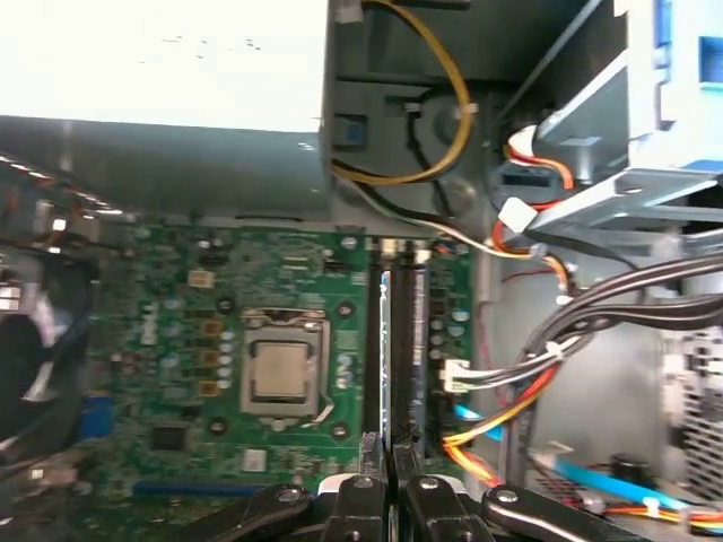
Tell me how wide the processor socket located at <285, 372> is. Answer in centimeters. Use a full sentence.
The real-world width of the processor socket located at <285, 372> is close to 5.3 centimeters.
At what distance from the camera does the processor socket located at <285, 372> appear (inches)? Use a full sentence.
The processor socket located at <285, 372> sits 10.8 inches from the camera.
